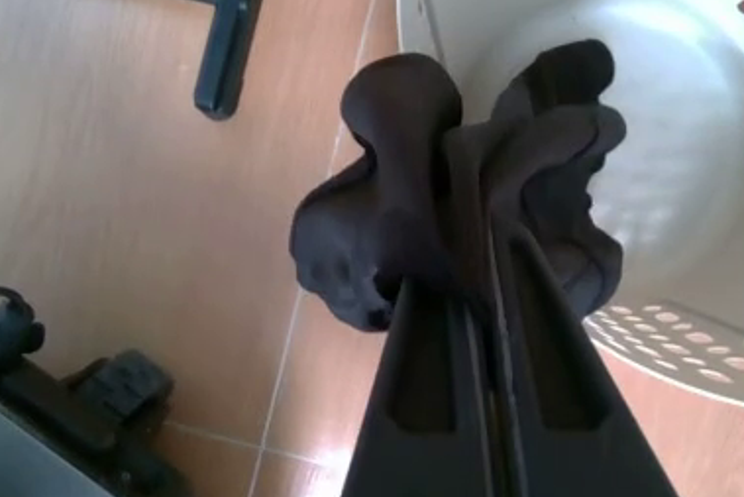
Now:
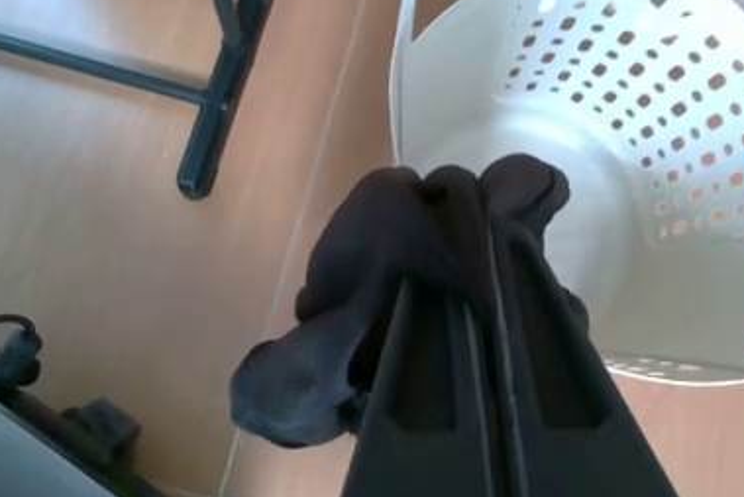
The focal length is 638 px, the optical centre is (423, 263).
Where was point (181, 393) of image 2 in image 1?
[216, 340]
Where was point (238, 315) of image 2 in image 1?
[272, 254]
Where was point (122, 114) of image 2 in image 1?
[132, 21]
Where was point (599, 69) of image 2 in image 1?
out of view
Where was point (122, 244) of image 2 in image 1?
[144, 175]
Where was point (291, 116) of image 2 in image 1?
[325, 12]
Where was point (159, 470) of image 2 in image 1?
[198, 418]
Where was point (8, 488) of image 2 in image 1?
[2, 478]
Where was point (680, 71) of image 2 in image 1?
out of view
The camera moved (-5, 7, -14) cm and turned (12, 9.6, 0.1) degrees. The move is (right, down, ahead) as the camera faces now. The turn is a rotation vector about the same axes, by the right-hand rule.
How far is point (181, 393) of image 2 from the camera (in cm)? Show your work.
In image 1: (216, 340)
Lens distortion: small
Corrected for the turn = (216, 340) rotated by (-12, -9.6, -0.1) degrees = (75, 494)
Disparity in x = 75 - 181 = -106 px
Pixels from centre = 75 - 423 = -348 px
Depth = (focal length * move right - pixels from centre * move ahead) / disparity = (638 * (-5) - (-348) * (-14)) / (-106) = (-3190 - 4872) / (-106) = -8062 / (-106) = 76.1 cm
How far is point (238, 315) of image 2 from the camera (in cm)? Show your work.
In image 1: (272, 254)
Lens distortion: small
Corrected for the turn = (272, 254) rotated by (-12, -9.6, -0.1) degrees = (149, 393)
Disparity in x = 149 - 238 = -89 px
Pixels from centre = 149 - 423 = -274 px
Depth = (focal length * move right - pixels from centre * move ahead) / disparity = (638 * (-5) - (-274) * (-14)) / (-89) = (-3190 - 3836) / (-89) = -7026 / (-89) = 78.9 cm
